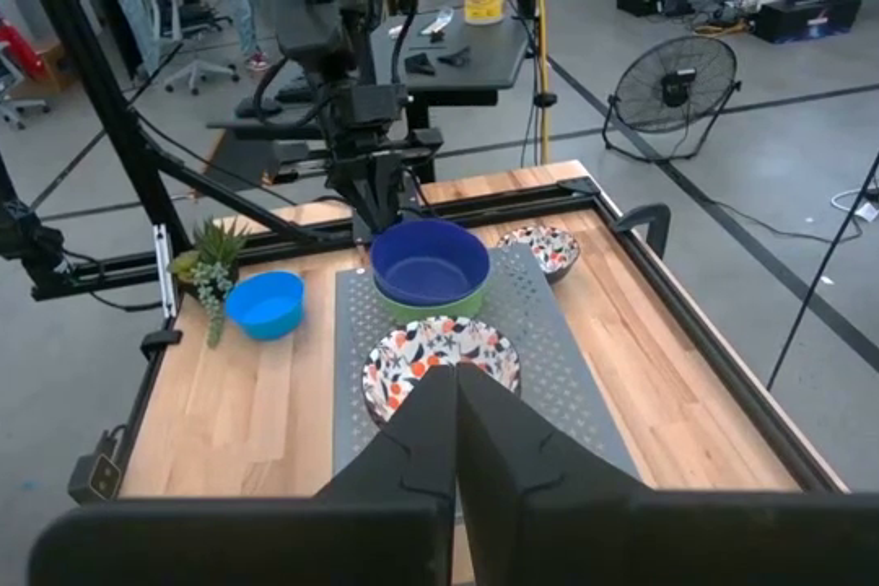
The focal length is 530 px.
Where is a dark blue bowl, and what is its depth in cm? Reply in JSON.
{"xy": [432, 262], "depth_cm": 57.7}
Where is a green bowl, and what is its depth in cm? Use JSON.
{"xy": [420, 311], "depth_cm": 48.2}
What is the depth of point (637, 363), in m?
0.66
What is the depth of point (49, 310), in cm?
242.6
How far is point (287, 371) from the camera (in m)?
0.72
